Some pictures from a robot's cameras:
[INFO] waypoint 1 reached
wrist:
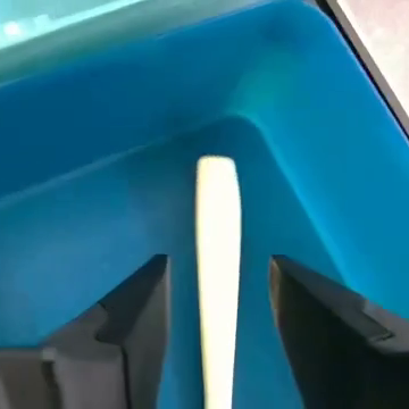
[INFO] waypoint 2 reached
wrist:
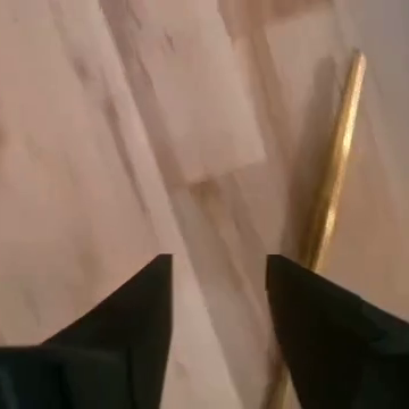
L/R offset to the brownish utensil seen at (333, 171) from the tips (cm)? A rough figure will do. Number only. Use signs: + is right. 5
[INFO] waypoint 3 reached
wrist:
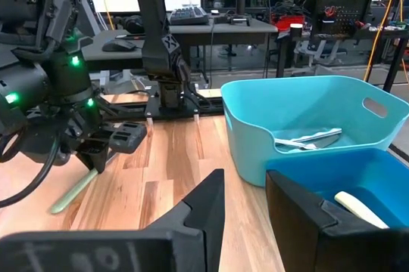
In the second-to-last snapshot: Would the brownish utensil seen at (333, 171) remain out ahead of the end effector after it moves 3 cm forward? yes
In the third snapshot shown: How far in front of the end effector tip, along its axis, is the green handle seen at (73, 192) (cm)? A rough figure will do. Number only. 22
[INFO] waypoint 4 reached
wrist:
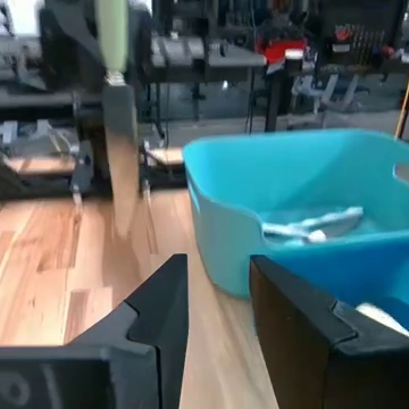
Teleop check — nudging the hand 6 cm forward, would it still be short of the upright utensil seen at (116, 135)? yes
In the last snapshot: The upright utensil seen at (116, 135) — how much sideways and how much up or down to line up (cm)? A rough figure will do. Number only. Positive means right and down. [-6, -1]
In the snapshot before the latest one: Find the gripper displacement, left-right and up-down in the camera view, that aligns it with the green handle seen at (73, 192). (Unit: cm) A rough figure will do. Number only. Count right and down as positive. [-24, 16]
